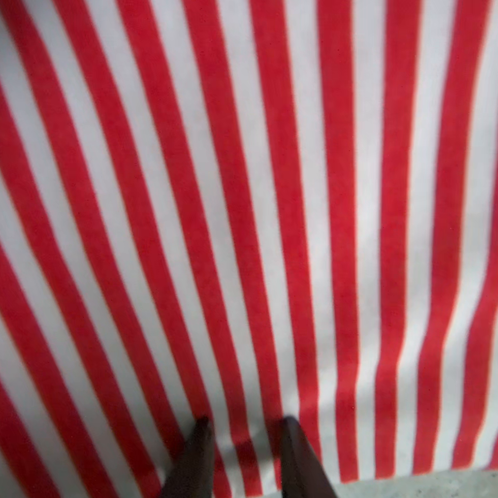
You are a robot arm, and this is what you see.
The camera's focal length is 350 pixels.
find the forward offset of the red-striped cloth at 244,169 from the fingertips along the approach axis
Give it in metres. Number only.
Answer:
0.011
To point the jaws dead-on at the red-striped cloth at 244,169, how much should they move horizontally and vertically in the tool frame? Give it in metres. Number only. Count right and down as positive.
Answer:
[0.001, -0.066]
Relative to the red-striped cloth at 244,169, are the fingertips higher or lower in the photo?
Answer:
lower
